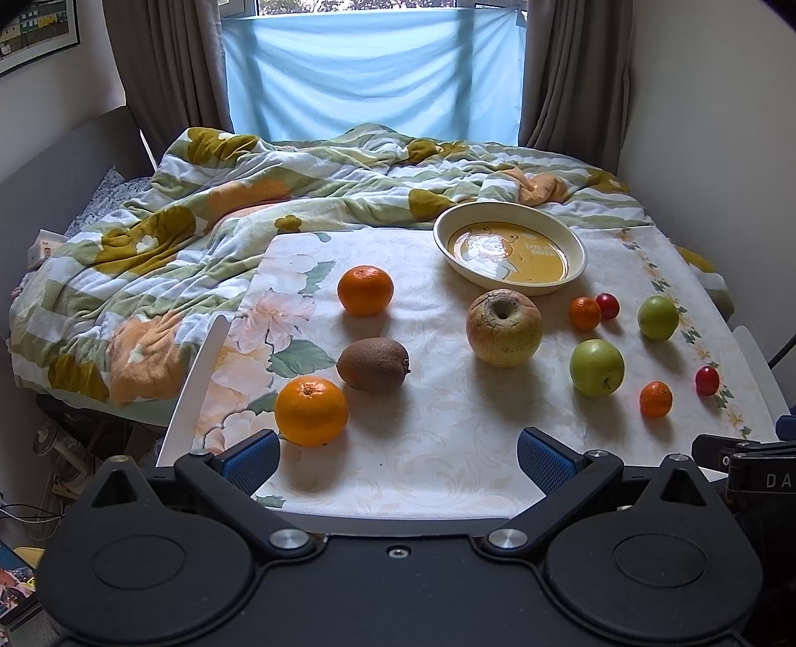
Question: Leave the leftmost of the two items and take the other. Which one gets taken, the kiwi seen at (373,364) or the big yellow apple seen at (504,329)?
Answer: The big yellow apple

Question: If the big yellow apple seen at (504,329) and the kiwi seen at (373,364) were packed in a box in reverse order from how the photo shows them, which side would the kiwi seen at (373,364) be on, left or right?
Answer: Right

